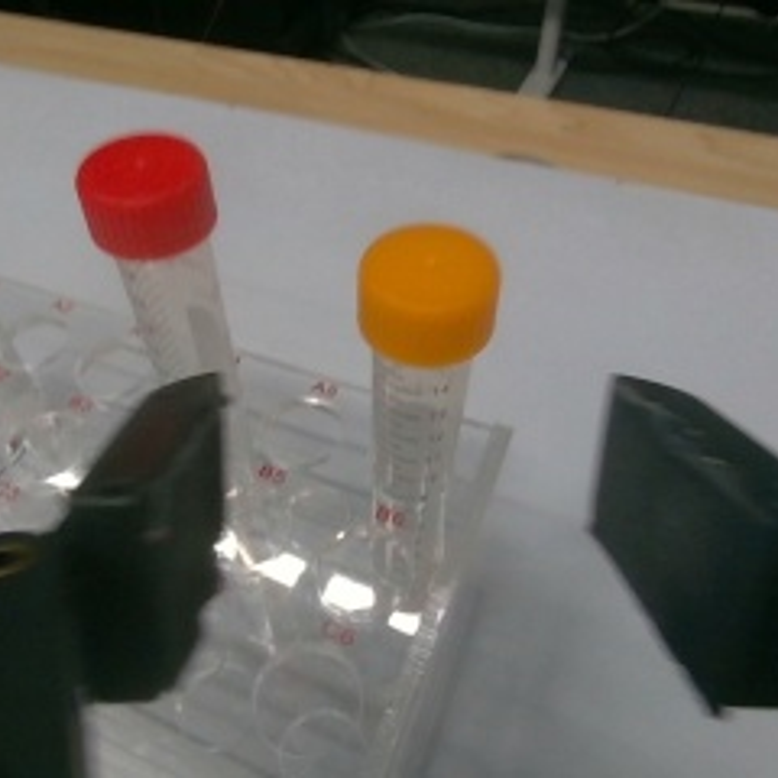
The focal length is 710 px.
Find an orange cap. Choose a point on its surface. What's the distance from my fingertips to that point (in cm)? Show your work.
Where the fingertips would meet: at (398, 429), depth: about 11.2 cm
Orange cap: at (432, 267), depth: about 10.2 cm
Forward = object depth - fingertip depth = 10.2 - 11.2 = -1.0 cm
Right of the fingertips: about 0.4 cm
Down from the fingertips: about -2.4 cm
Distance = sqrt(forward^2 + right^2 + down^2) = sqrt((-1.0)^2 + 0.4^2 + (-2.4)^2) = 2.6 cm
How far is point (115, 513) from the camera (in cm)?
6.6
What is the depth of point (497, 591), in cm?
19.5
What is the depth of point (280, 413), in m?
0.149
